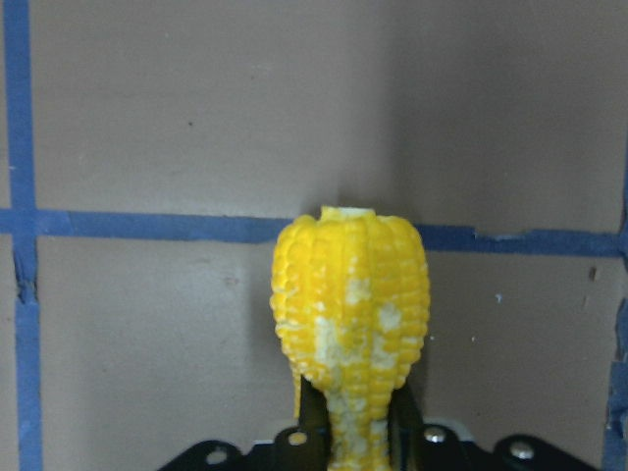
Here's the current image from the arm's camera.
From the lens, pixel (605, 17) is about 174 millimeters away.
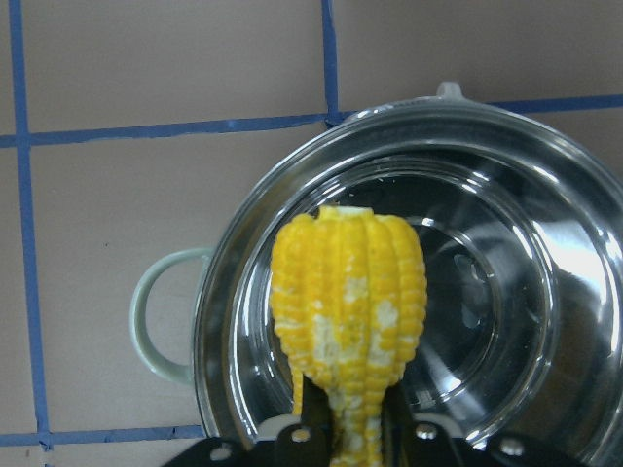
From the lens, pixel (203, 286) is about 194 millimeters away.
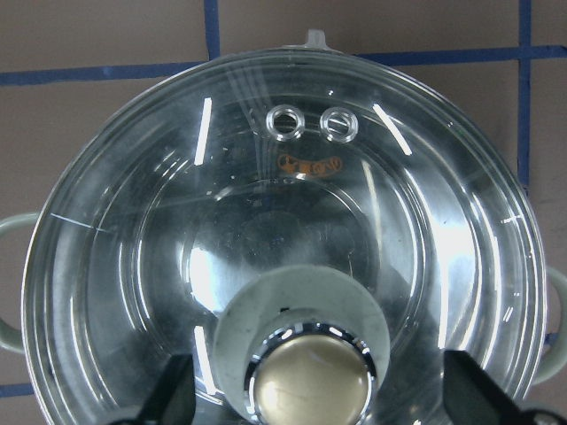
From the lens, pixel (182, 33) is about 301 millimeters away.
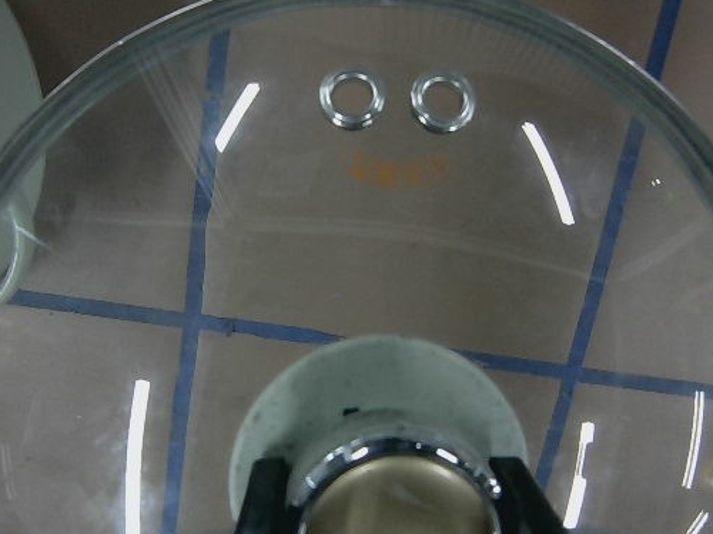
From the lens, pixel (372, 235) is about 365 millimeters away.
